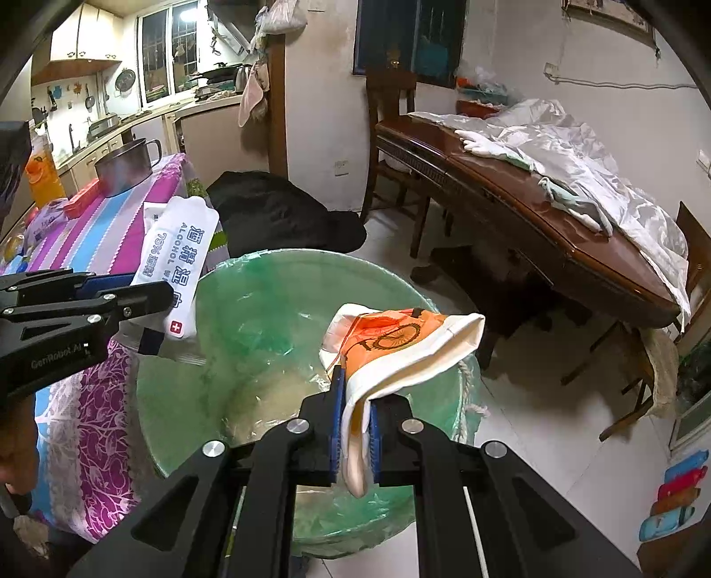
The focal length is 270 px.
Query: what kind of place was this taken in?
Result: it's a room in a home with a tiled floor, opening onto a kitchen.
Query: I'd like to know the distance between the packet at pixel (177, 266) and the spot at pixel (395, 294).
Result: 174 millimeters.
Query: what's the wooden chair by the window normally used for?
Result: sitting on
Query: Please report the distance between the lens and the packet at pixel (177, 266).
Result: 151 millimeters.
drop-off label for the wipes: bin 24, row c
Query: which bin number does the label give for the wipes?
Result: bin 24
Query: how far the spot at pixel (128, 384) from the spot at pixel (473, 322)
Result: 232 millimeters.
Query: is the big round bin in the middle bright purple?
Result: no, it's green
